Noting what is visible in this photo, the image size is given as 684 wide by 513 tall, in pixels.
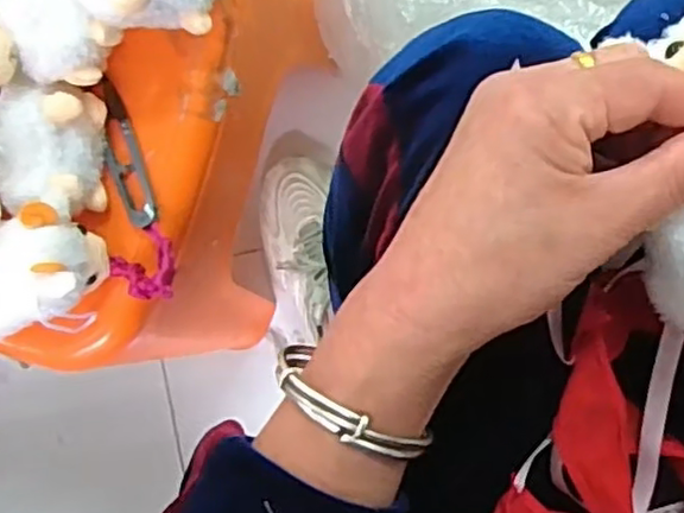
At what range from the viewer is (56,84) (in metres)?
0.44

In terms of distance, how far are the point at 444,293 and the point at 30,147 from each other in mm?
291

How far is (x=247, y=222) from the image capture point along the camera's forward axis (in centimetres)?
77.9

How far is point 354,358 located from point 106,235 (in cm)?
26.5

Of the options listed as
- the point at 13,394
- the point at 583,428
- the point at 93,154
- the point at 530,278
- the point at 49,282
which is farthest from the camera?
the point at 13,394

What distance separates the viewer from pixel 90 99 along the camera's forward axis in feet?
1.52

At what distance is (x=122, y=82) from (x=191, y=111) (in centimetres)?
5.1

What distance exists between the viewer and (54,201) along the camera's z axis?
1.419 feet

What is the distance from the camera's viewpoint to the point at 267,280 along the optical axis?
2.608 ft

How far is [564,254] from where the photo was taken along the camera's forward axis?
25.0 centimetres

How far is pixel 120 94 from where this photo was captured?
0.48m

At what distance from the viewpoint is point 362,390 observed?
0.26 meters

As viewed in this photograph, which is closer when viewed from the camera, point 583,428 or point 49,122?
point 583,428

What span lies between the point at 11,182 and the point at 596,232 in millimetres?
335

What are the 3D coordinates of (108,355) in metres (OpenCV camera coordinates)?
(-0.155, 0.066, 0.516)

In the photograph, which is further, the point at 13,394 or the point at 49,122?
the point at 13,394

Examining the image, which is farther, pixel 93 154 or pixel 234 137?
pixel 234 137

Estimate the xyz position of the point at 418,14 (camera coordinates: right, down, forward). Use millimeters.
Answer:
(66, -207, 656)

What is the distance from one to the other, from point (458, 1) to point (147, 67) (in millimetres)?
303

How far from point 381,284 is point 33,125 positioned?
0.27m

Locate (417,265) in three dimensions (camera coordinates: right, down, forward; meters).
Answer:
(0.026, 0.003, 0.259)

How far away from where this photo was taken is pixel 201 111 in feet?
1.55

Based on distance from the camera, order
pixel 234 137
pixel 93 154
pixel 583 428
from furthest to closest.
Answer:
pixel 234 137, pixel 93 154, pixel 583 428
